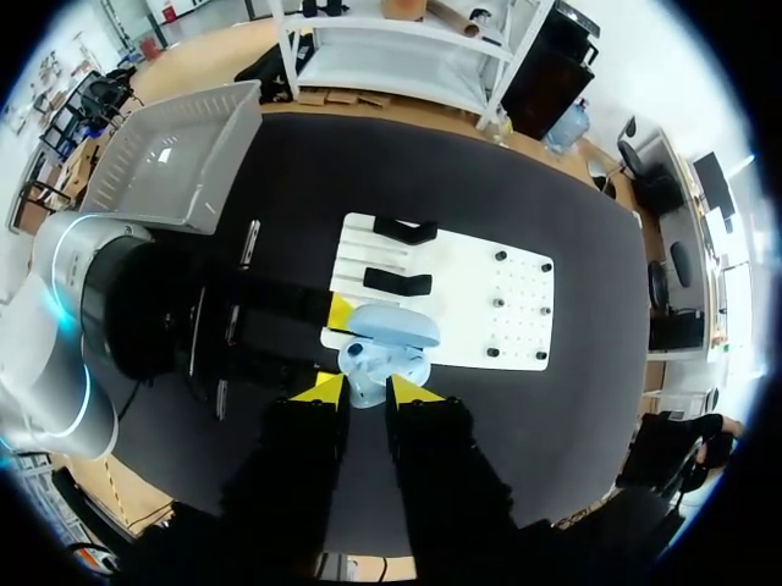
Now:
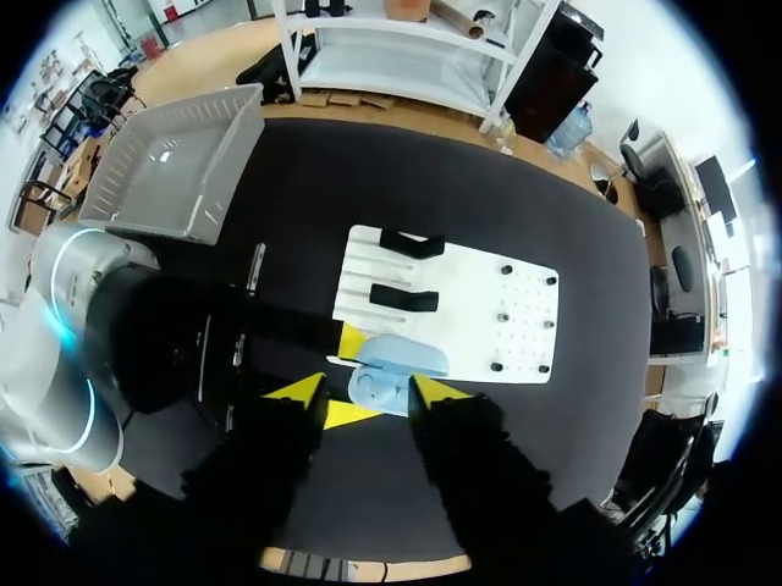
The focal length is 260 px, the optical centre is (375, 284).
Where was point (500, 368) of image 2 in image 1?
[496, 353]
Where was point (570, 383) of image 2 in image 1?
[567, 373]
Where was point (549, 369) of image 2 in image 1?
[546, 356]
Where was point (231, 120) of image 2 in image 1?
[230, 114]
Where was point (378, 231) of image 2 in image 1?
[371, 218]
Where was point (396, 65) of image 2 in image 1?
[393, 63]
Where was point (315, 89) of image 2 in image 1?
[313, 88]
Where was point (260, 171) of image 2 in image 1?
[258, 163]
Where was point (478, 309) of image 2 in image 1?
[472, 294]
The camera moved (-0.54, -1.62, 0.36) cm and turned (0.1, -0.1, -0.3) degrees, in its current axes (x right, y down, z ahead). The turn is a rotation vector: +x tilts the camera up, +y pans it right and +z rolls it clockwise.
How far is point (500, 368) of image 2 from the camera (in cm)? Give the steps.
In image 1: (496, 353)
Lens distortion: too large to triangulate
Depth by eye ≈ 27.1 cm
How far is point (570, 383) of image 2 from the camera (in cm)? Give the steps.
In image 1: (567, 373)
Lens distortion: too large to triangulate
Depth by eye ≈ 28.5 cm
